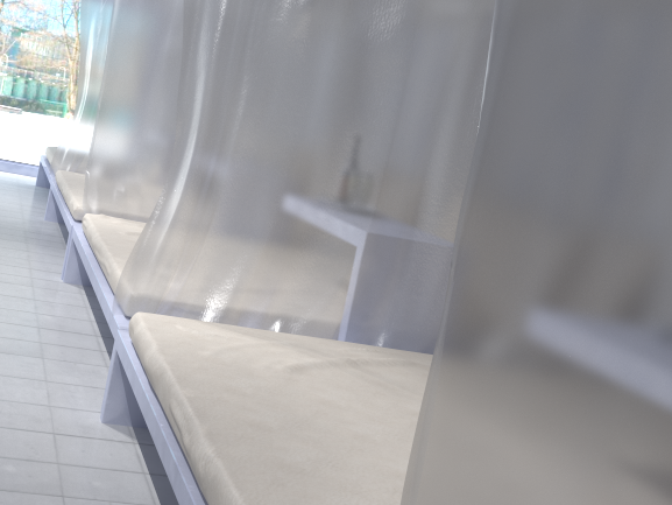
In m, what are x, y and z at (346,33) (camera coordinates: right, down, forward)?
(0.04, -0.73, 3.44)

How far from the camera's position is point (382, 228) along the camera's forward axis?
11.7ft

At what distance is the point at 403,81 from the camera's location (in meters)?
3.47

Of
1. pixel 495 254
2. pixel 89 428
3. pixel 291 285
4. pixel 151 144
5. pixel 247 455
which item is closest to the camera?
pixel 495 254

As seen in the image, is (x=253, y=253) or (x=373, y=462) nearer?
(x=373, y=462)

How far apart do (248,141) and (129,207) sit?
226cm

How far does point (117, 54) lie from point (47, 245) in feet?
5.37

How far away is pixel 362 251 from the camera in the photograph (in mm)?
3528

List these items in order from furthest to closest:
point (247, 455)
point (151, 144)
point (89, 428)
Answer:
point (151, 144) > point (89, 428) > point (247, 455)

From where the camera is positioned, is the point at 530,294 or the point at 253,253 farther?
the point at 253,253

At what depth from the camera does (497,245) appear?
1.25 meters

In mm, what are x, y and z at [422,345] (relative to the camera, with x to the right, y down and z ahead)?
(298, 324, 3695)

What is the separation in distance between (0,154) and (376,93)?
360 inches

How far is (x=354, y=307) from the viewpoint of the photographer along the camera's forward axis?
141 inches

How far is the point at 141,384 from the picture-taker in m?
2.80

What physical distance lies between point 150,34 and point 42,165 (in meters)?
4.03

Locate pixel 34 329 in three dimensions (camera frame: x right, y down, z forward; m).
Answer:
(-1.27, 0.33, 4.31)

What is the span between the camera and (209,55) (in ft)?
10.7

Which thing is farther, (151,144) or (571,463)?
(151,144)

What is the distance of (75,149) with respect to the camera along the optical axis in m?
7.47

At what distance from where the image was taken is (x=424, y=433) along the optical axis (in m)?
1.24

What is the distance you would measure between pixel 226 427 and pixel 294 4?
1596 mm

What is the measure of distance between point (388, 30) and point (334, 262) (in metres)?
0.80
